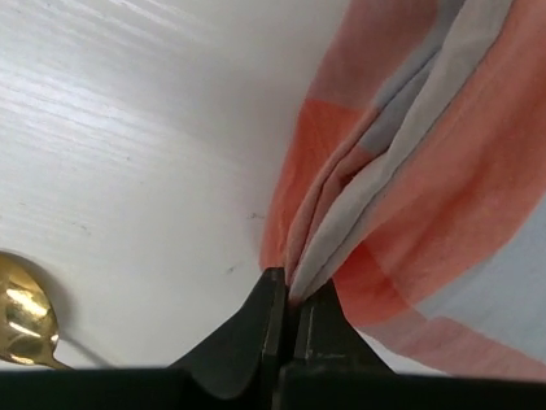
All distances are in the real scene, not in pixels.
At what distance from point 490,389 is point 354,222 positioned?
0.110 meters

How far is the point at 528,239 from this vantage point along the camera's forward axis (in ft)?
0.591

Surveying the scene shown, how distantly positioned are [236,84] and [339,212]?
0.049 meters

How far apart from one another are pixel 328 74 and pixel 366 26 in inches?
0.67

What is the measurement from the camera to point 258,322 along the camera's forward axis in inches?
4.04

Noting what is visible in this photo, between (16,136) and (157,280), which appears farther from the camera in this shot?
(157,280)

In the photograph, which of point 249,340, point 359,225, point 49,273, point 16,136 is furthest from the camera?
point 49,273

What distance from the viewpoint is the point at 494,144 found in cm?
15.8

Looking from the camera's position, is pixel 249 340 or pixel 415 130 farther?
pixel 415 130

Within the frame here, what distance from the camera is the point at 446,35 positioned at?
14.1 centimetres

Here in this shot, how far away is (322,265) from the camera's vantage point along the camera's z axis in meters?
0.135

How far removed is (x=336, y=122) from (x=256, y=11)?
39 mm

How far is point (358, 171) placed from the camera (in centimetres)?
15.3

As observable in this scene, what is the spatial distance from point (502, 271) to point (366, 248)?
0.189 feet

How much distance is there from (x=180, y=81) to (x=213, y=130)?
0.058ft

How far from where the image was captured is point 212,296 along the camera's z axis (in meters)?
0.199

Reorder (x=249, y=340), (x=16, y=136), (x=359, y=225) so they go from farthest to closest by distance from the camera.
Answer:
(x=16, y=136)
(x=359, y=225)
(x=249, y=340)

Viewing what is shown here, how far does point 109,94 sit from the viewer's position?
0.155 meters

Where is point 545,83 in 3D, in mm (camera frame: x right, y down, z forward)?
(82, -37, 148)

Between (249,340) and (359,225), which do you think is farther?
(359,225)

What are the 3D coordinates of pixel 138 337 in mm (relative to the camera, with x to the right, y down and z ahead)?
(-55, 54, 211)

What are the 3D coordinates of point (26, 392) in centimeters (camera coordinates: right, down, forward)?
(-1.6, 1.2, 3.4)

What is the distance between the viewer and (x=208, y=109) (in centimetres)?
15.8
